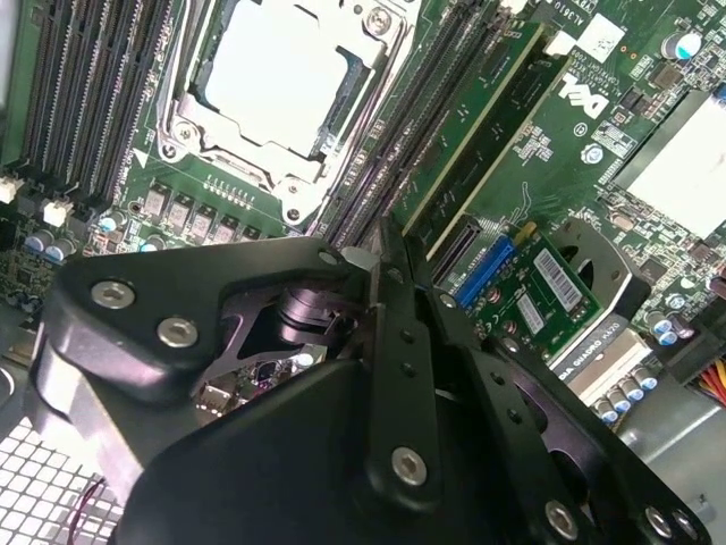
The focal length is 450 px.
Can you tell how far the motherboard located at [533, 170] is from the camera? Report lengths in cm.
18.2cm.
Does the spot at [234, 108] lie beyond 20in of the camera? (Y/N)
N
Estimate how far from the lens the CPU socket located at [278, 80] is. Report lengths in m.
Roughly 0.161m.
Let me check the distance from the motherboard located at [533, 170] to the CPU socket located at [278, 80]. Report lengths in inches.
Close to 4.2in.
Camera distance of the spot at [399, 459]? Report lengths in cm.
Approximately 6.5cm.
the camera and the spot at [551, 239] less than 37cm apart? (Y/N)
Y
